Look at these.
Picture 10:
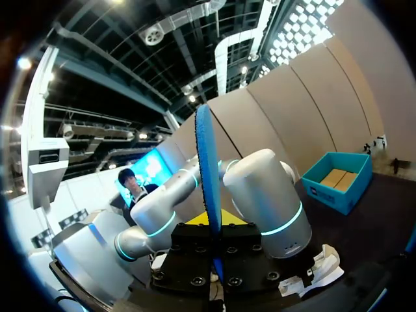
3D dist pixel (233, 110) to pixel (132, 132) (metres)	5.34
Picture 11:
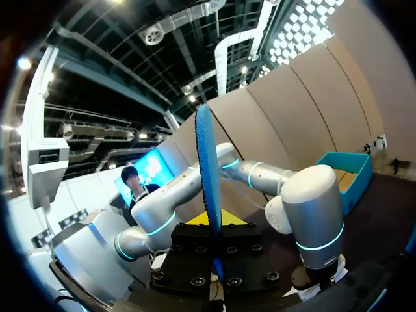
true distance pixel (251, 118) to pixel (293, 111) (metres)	0.65
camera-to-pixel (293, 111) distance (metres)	1.67
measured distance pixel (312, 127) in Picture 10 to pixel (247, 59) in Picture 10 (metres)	5.36
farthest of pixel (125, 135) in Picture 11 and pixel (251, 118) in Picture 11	pixel (125, 135) in Picture 11
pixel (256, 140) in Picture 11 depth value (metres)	1.76
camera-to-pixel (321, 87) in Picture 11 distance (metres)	1.30
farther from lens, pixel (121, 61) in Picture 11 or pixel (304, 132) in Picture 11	pixel (121, 61) in Picture 11
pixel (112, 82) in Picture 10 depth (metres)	2.89
